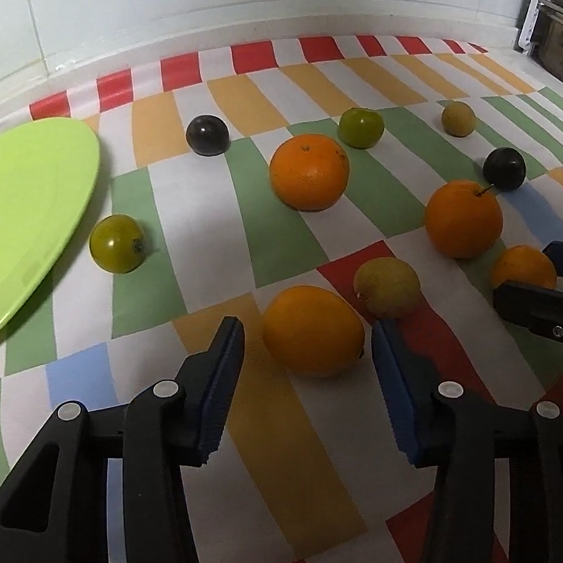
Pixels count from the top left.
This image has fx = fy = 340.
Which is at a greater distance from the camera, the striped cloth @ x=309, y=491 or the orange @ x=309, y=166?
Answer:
the orange
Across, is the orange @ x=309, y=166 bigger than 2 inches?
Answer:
no
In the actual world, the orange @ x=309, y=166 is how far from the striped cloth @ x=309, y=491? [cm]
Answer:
~14 centimeters
